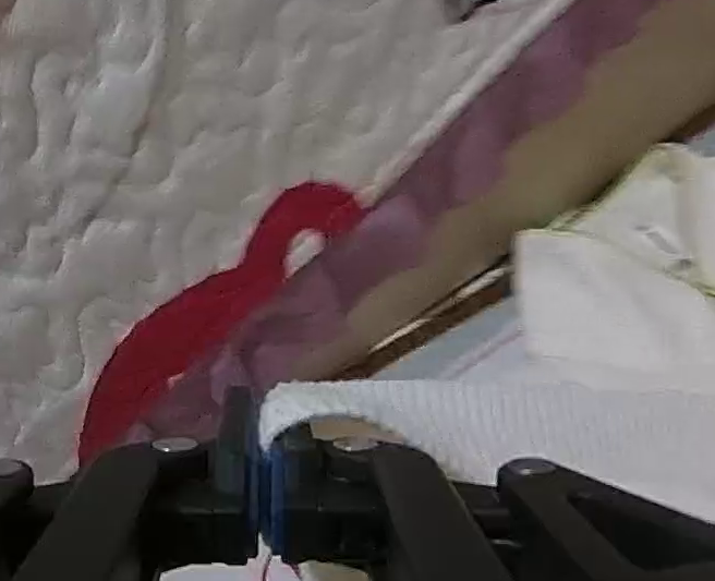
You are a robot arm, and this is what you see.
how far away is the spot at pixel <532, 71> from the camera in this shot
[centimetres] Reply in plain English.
Approximately 42.7 centimeters.

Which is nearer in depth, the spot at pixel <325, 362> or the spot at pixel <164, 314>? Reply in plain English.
Looks like the spot at pixel <164, 314>.

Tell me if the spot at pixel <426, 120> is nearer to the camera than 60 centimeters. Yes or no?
Yes

